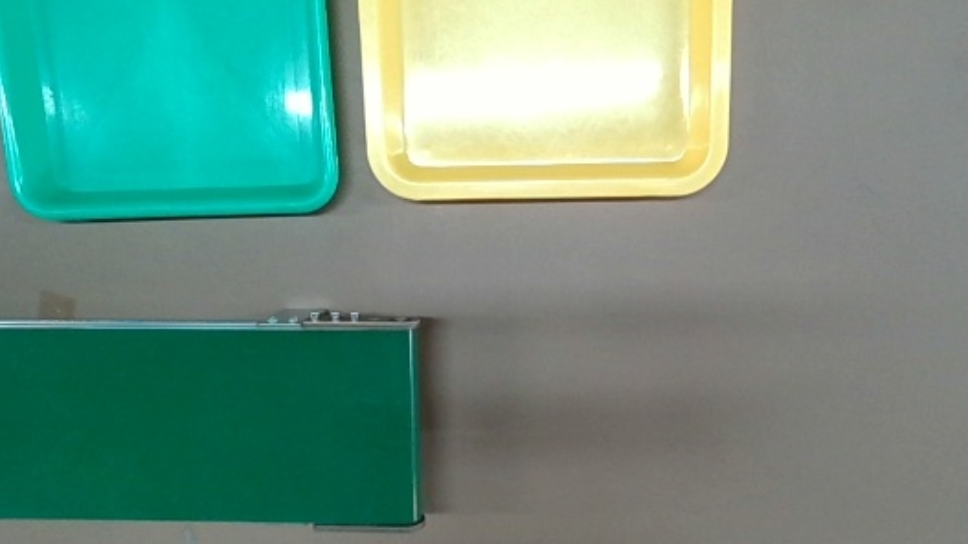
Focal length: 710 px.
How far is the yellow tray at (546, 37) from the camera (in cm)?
50.5
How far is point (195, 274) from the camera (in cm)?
56.8
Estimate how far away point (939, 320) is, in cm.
55.8
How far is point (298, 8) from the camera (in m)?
0.53
